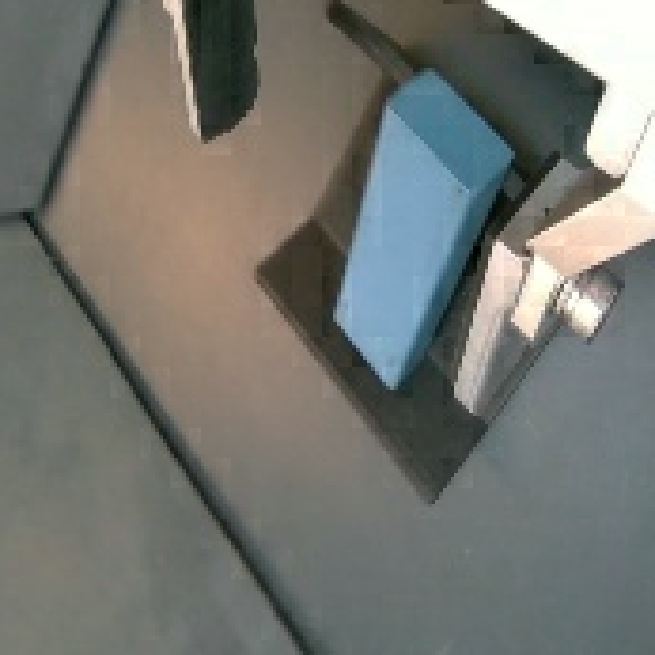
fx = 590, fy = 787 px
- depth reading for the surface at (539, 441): 27.3 cm
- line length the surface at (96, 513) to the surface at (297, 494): 12.4 cm
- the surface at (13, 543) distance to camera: 34.3 cm
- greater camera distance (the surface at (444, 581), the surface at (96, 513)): The surface at (96, 513)
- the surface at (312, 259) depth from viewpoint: 30.0 cm
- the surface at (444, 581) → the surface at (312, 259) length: 14.0 cm
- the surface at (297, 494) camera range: 33.8 cm
